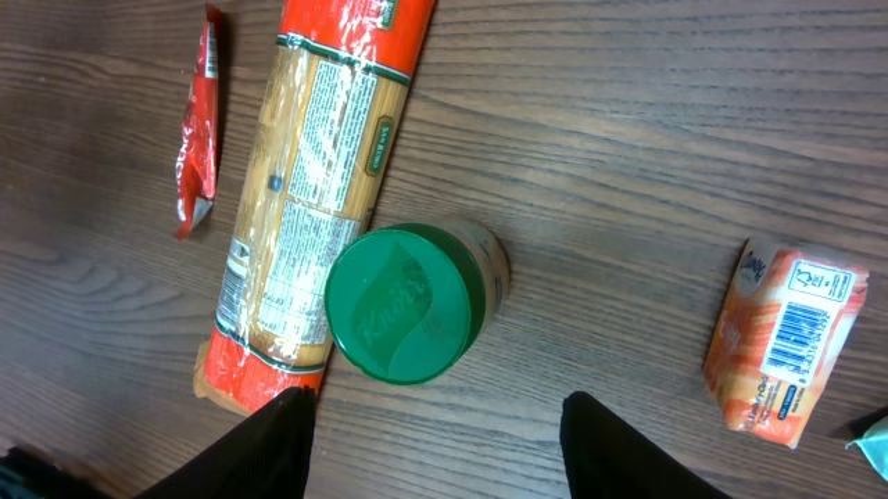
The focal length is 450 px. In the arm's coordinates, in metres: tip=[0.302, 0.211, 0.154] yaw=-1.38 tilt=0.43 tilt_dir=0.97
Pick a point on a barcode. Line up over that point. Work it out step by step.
Barcode: at (799, 338)
Spot straight below the gripper: (530, 276)
Offset right in the picture ≈ 0.105 m
Offset up in the picture ≈ -0.006 m
Picture right, in the arm's axes = (cos(yaw), sin(yaw)) = (cos(-1.38), sin(-1.38)) = (0.190, -0.982)
Picture up, in the arm's axes = (-sin(yaw), cos(yaw)) = (0.982, 0.190)
Move = offset right × picture right + offset up × picture up = 0.105 × (0.190, -0.982) + (-0.006) × (0.982, 0.190) = (0.014, -0.104) m
Target = tip + move = (0.302, 0.211) + (0.014, -0.104) = (0.316, 0.107) m
Length of the move = √(0.014² + (-0.104)²) = 0.105 m
Lined up before moving (within 0.02 m)? 0.105 ≥ 0.02, so no
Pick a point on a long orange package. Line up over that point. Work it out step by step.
Long orange package: at (797, 293)
Spot straight below the gripper: (530, 276)
Offset right in the picture ≈ 0.103 m
Offset up in the picture ≈ 0.011 m (measured parallel to the ground, though from here the point appears below the landing spot)
Picture right, in the arm's axes = (cos(yaw), sin(yaw)) = (cos(-1.38), sin(-1.38)) = (0.190, -0.982)
Picture up, in the arm's axes = (-sin(yaw), cos(yaw)) = (0.982, 0.190)
Move = offset right × picture right + offset up × picture up = 0.103 × (0.190, -0.982) + 0.011 × (0.982, 0.190) = (0.030, -0.099) m
Target = tip + move = (0.302, 0.211) + (0.030, -0.099) = (0.332, 0.112) m
Length of the move = √(0.030² + (-0.099)²) = 0.103 m
Lined up before moving (within 0.02 m)? 0.103 ≥ 0.02, so no
